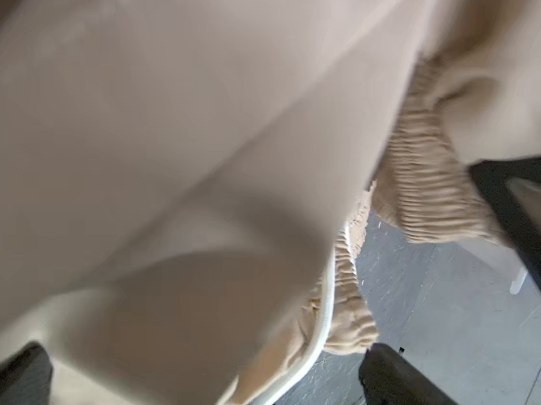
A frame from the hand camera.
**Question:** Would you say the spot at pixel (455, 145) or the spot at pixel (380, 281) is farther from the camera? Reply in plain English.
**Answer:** The spot at pixel (380, 281), by depth.

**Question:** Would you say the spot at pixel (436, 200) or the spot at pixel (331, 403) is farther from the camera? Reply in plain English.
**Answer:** The spot at pixel (331, 403), by depth.

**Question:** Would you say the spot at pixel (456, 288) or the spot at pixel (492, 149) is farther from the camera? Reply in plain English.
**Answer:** The spot at pixel (456, 288), by depth.

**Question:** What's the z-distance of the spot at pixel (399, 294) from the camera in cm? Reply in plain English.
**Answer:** Maybe 51.3 centimetres.

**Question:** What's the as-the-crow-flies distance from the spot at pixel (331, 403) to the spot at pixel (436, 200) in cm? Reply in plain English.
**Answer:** Roughly 29.4 centimetres.

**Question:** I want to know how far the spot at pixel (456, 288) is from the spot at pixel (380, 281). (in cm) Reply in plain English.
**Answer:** Estimated: 37.7 centimetres.

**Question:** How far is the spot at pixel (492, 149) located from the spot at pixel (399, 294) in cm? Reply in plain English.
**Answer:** Roughly 38.1 centimetres in a straight line.

